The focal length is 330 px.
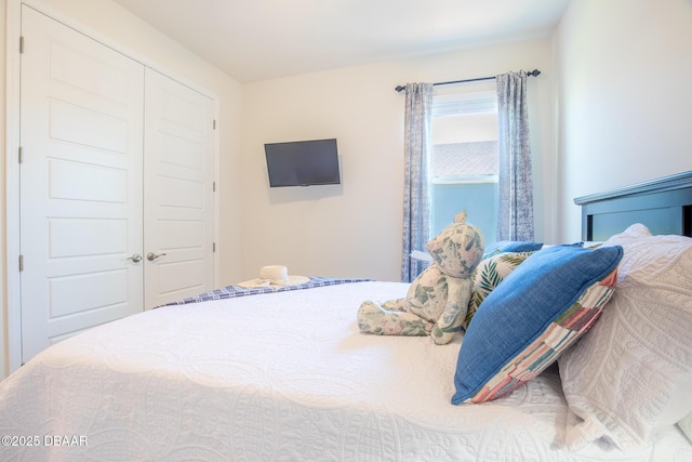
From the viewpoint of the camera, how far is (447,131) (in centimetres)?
318

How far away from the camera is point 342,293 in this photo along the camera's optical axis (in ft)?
6.11

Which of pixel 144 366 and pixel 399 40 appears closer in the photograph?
pixel 144 366

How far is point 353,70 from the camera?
133 inches

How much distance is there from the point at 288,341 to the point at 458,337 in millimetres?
572

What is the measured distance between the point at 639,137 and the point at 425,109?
1.88 metres

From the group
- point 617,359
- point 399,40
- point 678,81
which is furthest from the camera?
point 399,40

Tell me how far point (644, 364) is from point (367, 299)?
1.21 meters

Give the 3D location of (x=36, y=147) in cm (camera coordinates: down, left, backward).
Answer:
(-51, 188, -199)

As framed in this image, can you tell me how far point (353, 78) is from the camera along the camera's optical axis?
11.1 feet

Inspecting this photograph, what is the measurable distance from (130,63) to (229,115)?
1.16 meters

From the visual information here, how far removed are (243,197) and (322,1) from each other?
2.19 metres

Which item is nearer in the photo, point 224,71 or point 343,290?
point 343,290

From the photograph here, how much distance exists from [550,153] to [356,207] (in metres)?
1.82

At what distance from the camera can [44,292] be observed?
6.73ft

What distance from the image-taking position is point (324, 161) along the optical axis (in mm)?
3328

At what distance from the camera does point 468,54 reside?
9.89 feet

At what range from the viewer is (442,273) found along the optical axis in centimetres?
115

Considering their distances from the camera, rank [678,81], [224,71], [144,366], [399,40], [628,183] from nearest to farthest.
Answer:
[144,366], [678,81], [628,183], [399,40], [224,71]

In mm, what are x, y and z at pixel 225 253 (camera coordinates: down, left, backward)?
(250, 1329, -3598)

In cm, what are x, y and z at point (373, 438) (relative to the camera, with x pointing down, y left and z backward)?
(44, -6, -69)

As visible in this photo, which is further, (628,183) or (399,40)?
(399,40)

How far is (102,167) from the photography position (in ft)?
7.73
